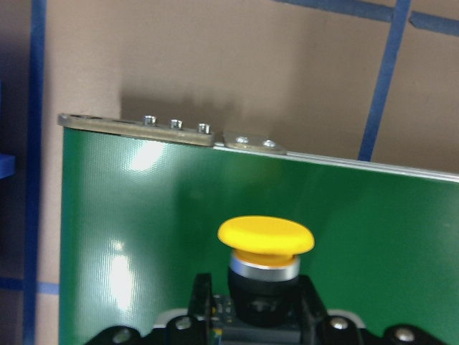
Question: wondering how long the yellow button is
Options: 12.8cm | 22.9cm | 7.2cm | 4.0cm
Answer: 4.0cm

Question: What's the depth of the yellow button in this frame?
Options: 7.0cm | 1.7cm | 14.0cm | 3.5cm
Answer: 14.0cm

